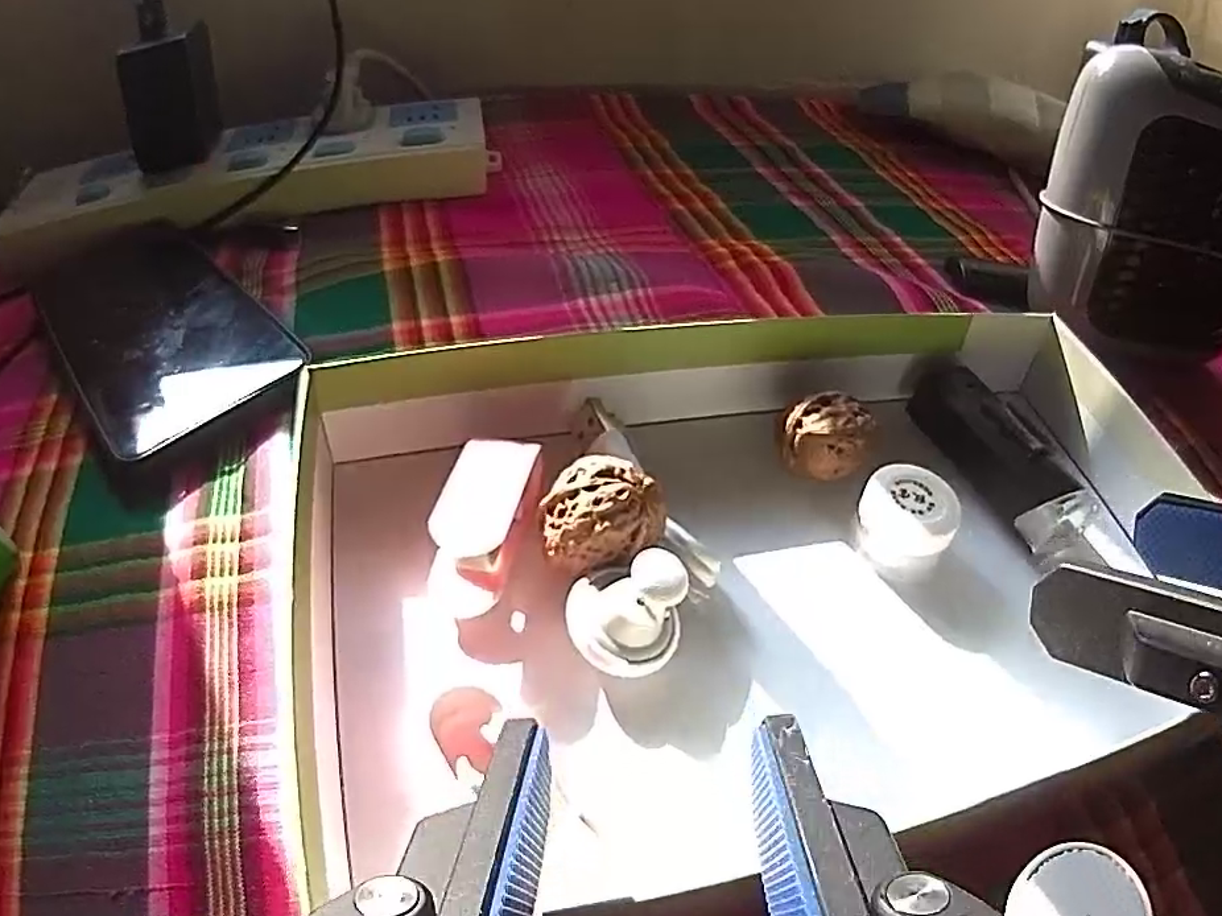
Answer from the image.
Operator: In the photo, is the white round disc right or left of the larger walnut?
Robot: right
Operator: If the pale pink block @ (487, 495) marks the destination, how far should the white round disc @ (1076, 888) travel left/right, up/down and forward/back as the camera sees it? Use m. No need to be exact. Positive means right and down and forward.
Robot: [-0.12, -0.08, 0.06]
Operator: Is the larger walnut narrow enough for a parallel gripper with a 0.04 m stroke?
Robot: yes
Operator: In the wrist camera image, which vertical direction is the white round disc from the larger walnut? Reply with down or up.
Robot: down
